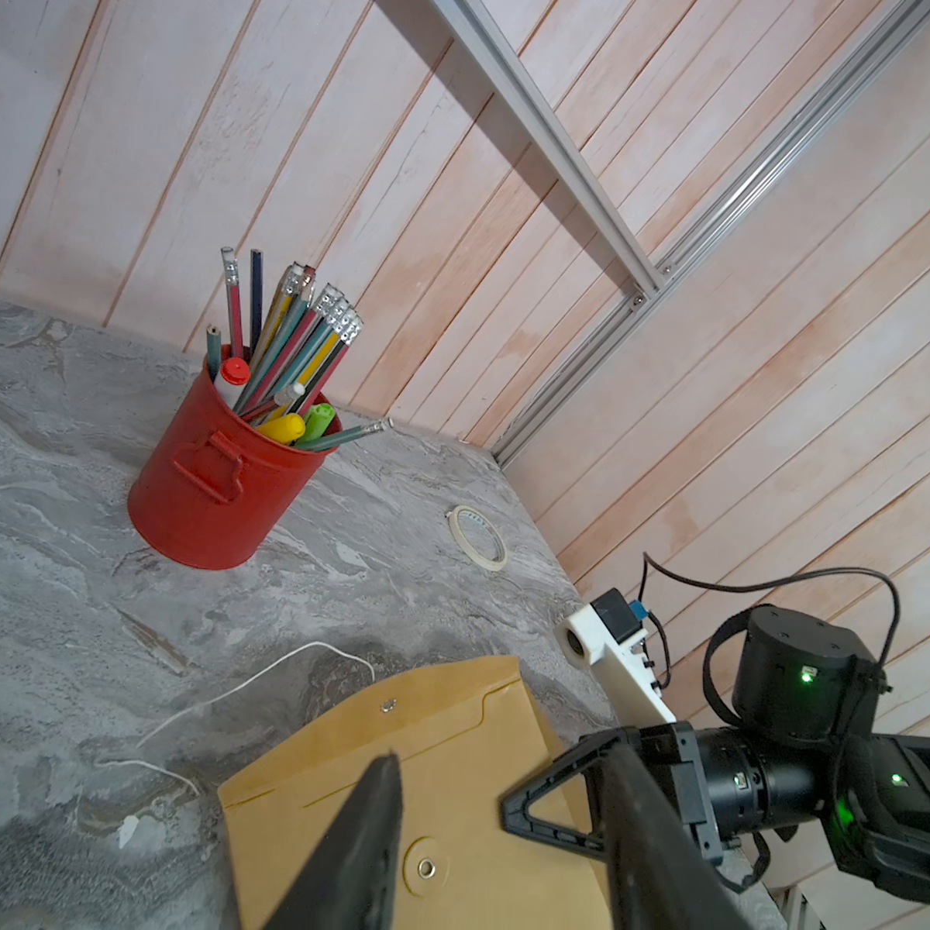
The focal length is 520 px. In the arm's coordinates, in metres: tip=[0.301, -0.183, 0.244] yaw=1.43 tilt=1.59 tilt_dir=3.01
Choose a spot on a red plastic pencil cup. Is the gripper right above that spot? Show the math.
Red plastic pencil cup: pixel (218, 482)
Where the gripper would land: below the picture
Gap right in the picture ≈ -0.097 m
Gap up in the picture ≈ 0.220 m
Picture right, in the arm's axes = (cos(yaw), sin(yaw)) = (cos(1.43), sin(1.43)) = (0.140, 0.990)
Picture up, in the arm's axes = (-sin(yaw), cos(yaw)) = (-0.990, 0.140)
Move = gap right × picture right + gap up × picture up = -0.097 × (0.140, 0.990) + 0.220 × (-0.990, 0.140) = (-0.231, -0.065) m
Goal = tip + move = (0.301, -0.183) + (-0.231, -0.065) = (0.070, -0.248) m
Distance to move = √((-0.231)² + (-0.065)²) = 0.240 m
Lined up (within 0.02 m)? 0.240 ≥ 0.02, so no
